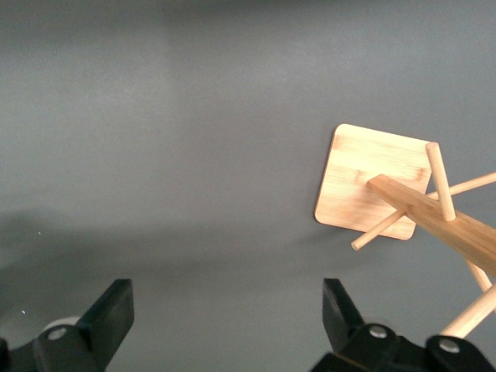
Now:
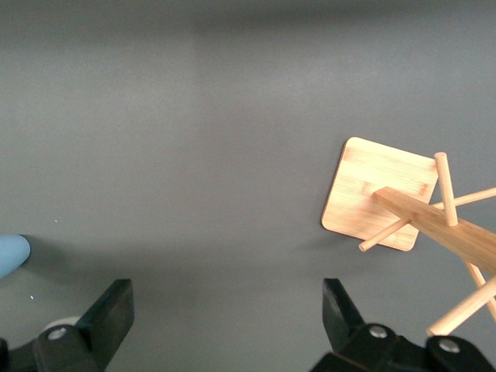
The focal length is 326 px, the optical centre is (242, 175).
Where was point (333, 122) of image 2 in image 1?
[320, 110]
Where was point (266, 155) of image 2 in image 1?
[251, 149]
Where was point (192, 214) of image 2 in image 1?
[179, 217]
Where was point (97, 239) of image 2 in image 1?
[83, 248]
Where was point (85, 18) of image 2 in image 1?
[47, 15]
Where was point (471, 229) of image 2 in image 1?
[470, 225]
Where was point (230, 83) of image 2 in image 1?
[208, 75]
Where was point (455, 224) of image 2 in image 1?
[452, 218]
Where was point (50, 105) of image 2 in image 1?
[20, 113]
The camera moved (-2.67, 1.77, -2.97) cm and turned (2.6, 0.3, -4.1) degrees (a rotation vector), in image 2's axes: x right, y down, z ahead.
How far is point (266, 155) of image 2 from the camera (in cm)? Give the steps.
Match in image 1: (251, 149)
Lens distortion: small
With the camera's turn undone = (251, 149) rotated by (-2.6, -0.3, 4.1) degrees = (251, 164)
Shift in x = 251 − 266 = -15 px
Pixels from centre = 251 − 242 = 9 px
Depth = (focal length × move right − pixels from centre × move ahead) ÷ shift = (326 × (-2.67) − 9 × (-2.97)) ÷ (-15) = (-870.42 − (-26.73)) ÷ (-15) = -843.69 ÷ (-15) = 56.2 cm
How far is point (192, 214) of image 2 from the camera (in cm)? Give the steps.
Match in image 1: (179, 217)
Lens distortion: small
With the camera's turn undone = (179, 217) rotated by (-2.6, -0.3, 4.1) degrees = (173, 227)
Shift in x = 173 − 192 = -19 px
Pixels from centre = 173 − 242 = -69 px
Depth = (focal length × move right − pixels from centre × move ahead) ÷ shift = (326 × (-2.67) − (-69) × (-2.97)) ÷ (-19) = (-870.42 − 204.93) ÷ (-19) = -1075.35 ÷ (-19) = 56.6 cm
